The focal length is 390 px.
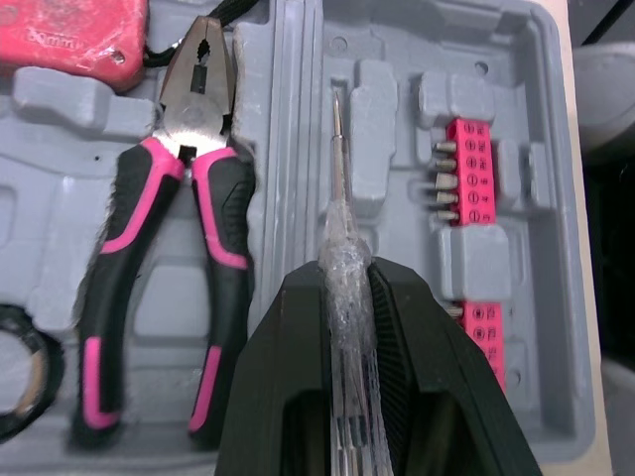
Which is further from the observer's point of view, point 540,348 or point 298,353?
point 540,348

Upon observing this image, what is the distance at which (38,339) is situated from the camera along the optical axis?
0.128m

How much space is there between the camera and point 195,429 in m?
0.125

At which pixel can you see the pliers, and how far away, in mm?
(227, 203), 139 mm

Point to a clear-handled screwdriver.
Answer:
[337,179]

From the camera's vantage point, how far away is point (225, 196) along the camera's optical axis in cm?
13.9

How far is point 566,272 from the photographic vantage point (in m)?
0.156

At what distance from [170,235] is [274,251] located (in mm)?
41

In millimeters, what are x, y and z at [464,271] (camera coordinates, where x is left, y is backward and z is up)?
(-57, -151, -12)

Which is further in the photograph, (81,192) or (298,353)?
(81,192)

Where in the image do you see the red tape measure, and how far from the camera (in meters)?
[69,40], 0.141 meters

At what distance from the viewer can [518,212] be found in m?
0.169

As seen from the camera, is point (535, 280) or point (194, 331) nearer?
point (194, 331)

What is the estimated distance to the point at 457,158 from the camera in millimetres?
162

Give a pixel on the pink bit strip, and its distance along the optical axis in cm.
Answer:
[469, 187], 15.9 cm

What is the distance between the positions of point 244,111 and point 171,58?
0.039 metres

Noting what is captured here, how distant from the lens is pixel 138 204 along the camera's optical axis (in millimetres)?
135

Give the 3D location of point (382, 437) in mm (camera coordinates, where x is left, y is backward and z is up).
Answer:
(-13, -78, -40)

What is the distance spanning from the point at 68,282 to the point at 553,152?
197mm

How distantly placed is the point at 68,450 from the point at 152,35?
15.5 cm

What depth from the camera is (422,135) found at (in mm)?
165
